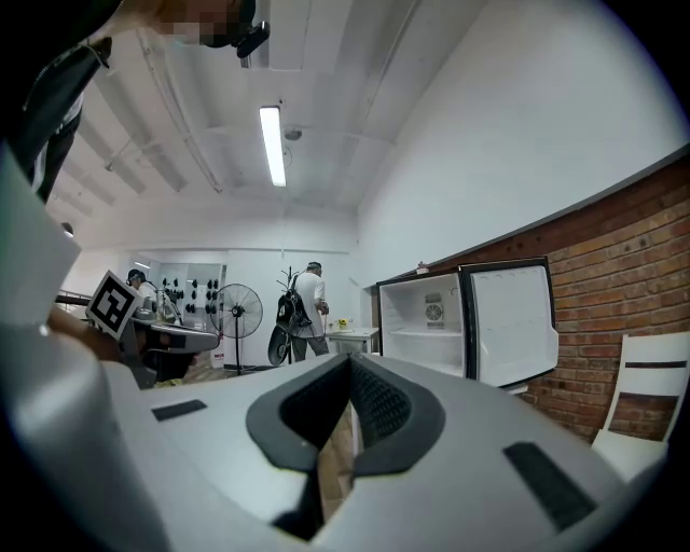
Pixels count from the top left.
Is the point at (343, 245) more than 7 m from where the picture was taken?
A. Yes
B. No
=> B
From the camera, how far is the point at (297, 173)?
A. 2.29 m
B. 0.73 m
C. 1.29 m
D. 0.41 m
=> A
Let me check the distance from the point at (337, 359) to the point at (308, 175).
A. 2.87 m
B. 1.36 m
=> A
